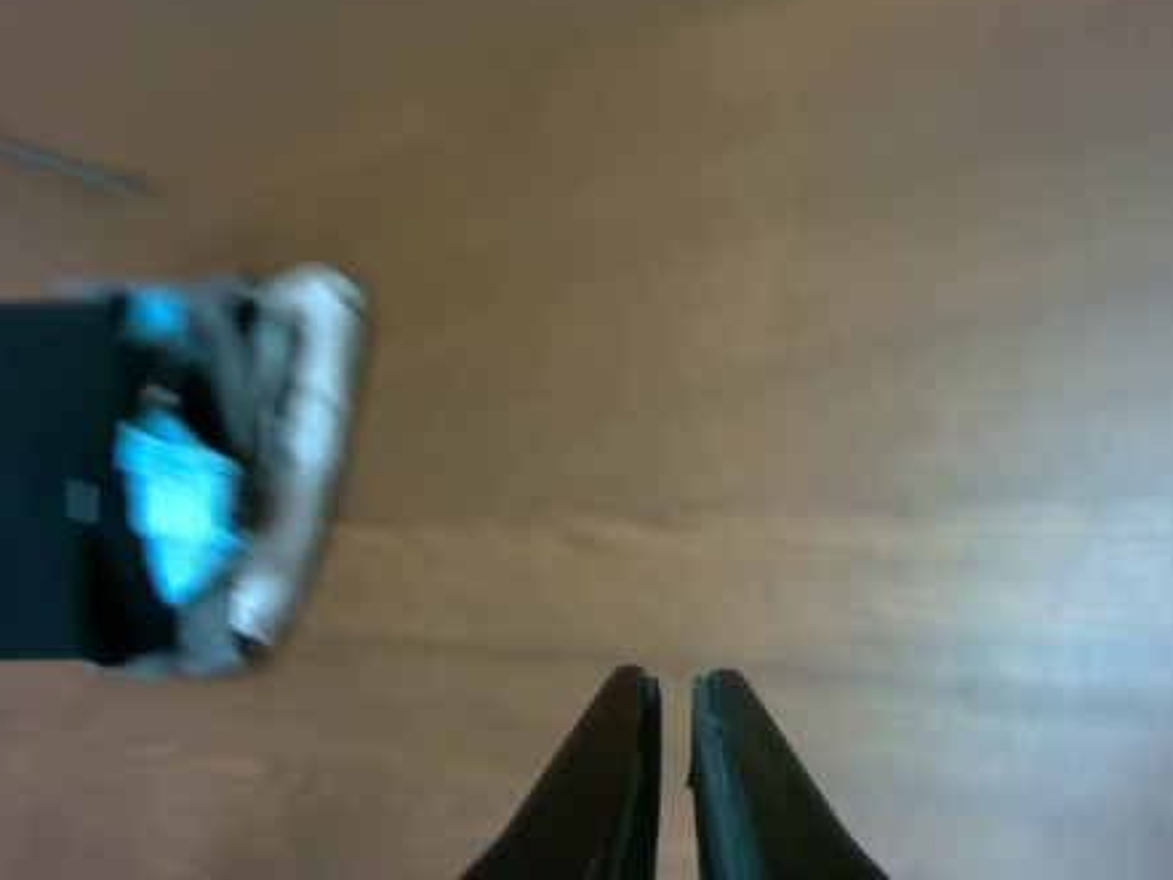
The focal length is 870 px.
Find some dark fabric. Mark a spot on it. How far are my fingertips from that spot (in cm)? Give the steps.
Where the fingertips would meet: at (670, 714), depth ~ 9.5 cm
Dark fabric: at (43, 590), depth ~ 55.2 cm
Ahead = object depth - fingertip depth = 55.2 - 9.5 = 45.7 cm
Right of the fingertips ~ -40.4 cm
Down from the fingertips ~ 9.0 cm
Straight-line distance = sqrt(ahead**2 + right**2 + down**2) = sqrt(45.7**2 + (-40.4)**2 + 9.0**2) = 61.7 cm
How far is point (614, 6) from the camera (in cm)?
62.0
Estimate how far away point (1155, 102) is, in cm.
43.3
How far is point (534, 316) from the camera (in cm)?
59.9
